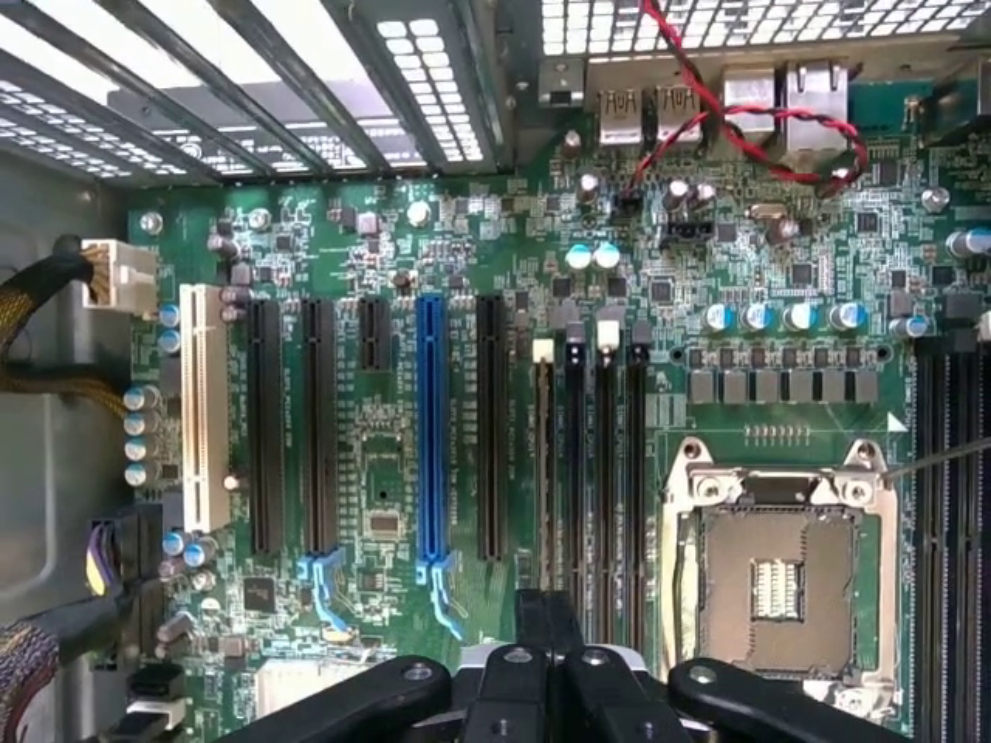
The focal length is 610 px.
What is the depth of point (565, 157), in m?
0.207
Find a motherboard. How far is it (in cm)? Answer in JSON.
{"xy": [389, 465], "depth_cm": 21.8}
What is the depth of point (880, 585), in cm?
20.1
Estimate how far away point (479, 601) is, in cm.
21.6
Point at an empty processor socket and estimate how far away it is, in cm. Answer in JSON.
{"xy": [774, 581], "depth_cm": 20.5}
